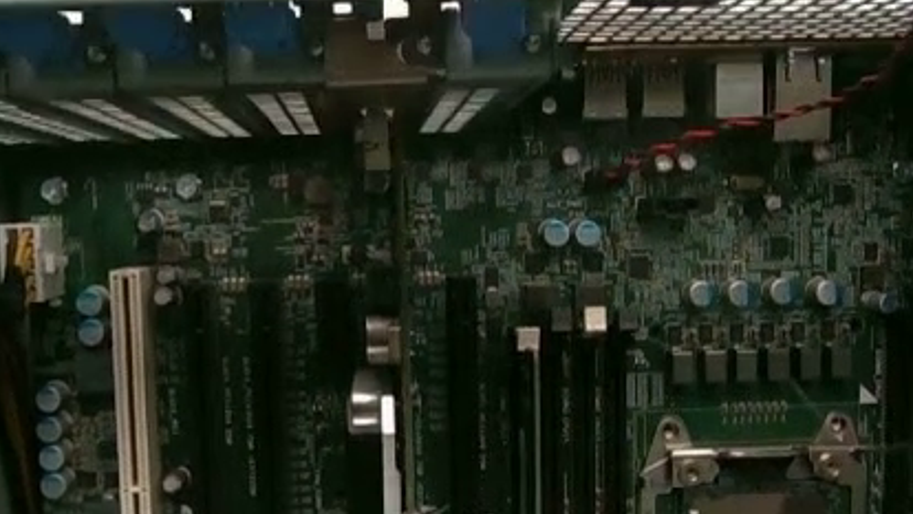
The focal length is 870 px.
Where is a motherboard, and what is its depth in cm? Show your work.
Pixel: (556, 351)
Opposite edges: (34, 358), (883, 368)
Size in pixels = √((883 − 34)² + (368 − 358)²) = 849 px
Physical size ≈ 27.4 cm
Depth = focal length × physical size / size in pixels = 870 × 27.4 / 849 = 28.1 cm
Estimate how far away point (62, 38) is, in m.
0.155
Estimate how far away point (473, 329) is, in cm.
27.3
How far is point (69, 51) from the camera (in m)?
0.159
